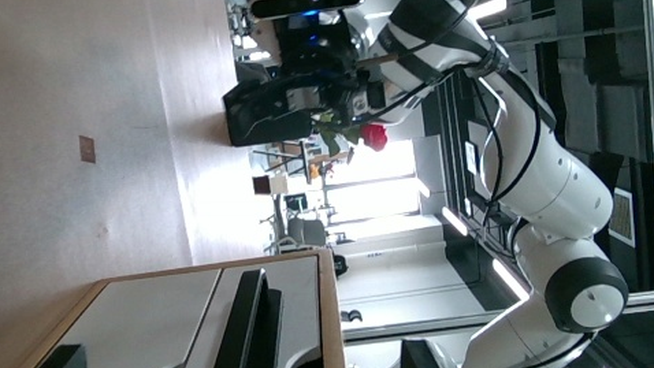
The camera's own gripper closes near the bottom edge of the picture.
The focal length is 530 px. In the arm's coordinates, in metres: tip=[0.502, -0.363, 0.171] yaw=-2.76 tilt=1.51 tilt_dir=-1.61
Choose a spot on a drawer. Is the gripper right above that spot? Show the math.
Drawer: pixel (137, 330)
Spot straight below the gripper: left of the picture
Error right in the picture ~ 0.128 m
Error up in the picture ~ 0.139 m
Picture right, in the arm's axes = (cos(yaw), sin(yaw)) = (cos(-2.76), sin(-2.76)) = (-0.928, -0.372)
Picture up, in the arm's axes = (-sin(yaw), cos(yaw)) = (0.372, -0.928)
Move = error right * picture right + error up * picture up = 0.128 * (-0.928, -0.372) + 0.139 * (0.372, -0.928) = (-0.067, -0.177) m
New position = tip + move = (0.502, -0.363) + (-0.067, -0.177) = (0.435, -0.540) m
Length of the move = sqrt((-0.067)**2 + (-0.177)**2) = 0.189 m
Lined up (within 0.02 m)? 0.189 >= 0.02, so no
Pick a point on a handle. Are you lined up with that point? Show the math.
Handle: pixel (244, 365)
Spot straight below the gripper: left of the picture
Error right in the picture ~ 0.071 m
Error up in the picture ~ 0.052 m
Picture right, in the arm's axes = (cos(yaw), sin(yaw)) = (cos(-2.76), sin(-2.76)) = (-0.928, -0.372)
Picture up, in the arm's axes = (-sin(yaw), cos(yaw)) = (0.372, -0.928)
Move = error right * picture right + error up * picture up = 0.071 * (-0.928, -0.372) + 0.052 * (0.372, -0.928) = (-0.047, -0.075) m
New position = tip + move = (0.502, -0.363) + (-0.047, -0.075) = (0.455, -0.438) m
Length of the move = sqrt((-0.047)**2 + (-0.075)**2) = 0.089 m
Lined up (within 0.02 m)? 0.089 >= 0.02, so no
